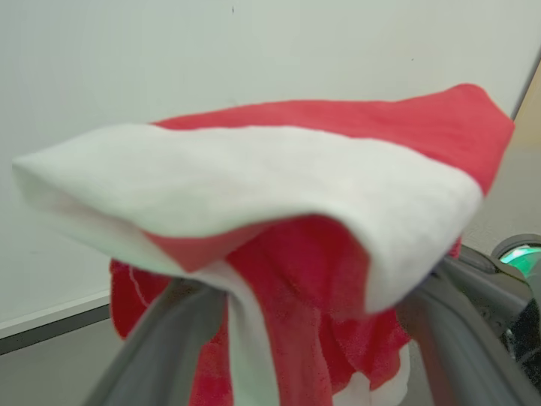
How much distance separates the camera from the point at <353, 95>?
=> Roughly 87.4 centimetres.
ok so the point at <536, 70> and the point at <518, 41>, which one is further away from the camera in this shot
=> The point at <536, 70>.
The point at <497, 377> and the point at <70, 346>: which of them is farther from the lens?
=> The point at <70, 346>.
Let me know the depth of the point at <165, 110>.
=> Roughly 63.4 centimetres.
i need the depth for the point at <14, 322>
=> Roughly 64.8 centimetres.
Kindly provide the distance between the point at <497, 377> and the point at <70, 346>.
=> Roughly 81.8 centimetres.
